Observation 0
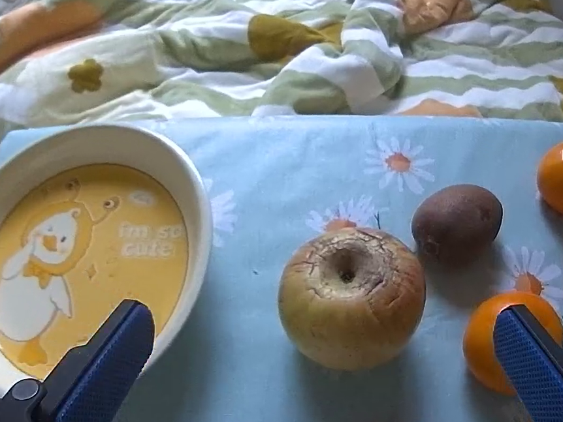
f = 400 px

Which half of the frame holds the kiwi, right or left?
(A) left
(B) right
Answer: (B)
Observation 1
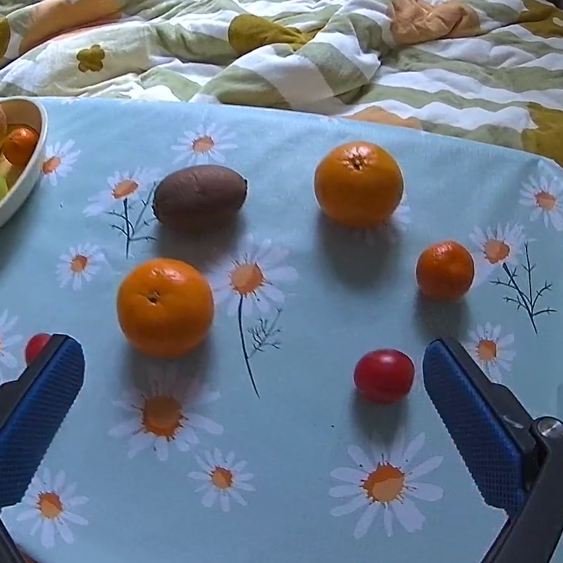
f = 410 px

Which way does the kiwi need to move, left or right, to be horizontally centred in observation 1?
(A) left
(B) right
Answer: (B)
